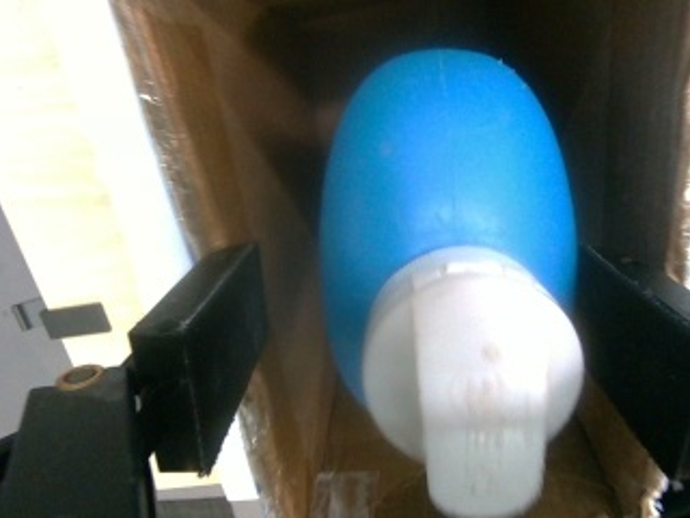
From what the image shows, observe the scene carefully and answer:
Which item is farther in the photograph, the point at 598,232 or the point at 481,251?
the point at 598,232

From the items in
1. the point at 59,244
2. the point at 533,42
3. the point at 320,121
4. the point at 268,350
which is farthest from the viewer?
the point at 59,244

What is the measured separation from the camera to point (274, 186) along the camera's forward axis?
14.3cm

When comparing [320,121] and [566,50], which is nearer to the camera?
[566,50]

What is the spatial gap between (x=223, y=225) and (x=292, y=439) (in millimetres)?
72

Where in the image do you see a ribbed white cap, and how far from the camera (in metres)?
(475,365), 0.052 metres

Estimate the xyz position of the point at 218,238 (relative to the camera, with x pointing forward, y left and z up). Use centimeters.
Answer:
(8.8, 2.3, 0.4)

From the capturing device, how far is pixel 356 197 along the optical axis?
3.01 inches

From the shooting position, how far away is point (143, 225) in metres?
0.281

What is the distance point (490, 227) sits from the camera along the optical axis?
2.72 inches

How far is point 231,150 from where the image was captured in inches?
4.49

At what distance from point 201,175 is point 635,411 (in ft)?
0.299

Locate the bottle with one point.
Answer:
[447, 216]

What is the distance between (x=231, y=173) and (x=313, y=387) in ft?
0.247

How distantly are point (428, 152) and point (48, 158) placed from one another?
11.27 inches

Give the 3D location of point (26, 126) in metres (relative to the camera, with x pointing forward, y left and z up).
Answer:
(0.280, 0.183, 0.077)

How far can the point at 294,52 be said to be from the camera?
0.653 feet

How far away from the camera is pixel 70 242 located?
30.3cm

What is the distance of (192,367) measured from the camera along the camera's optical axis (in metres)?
0.068
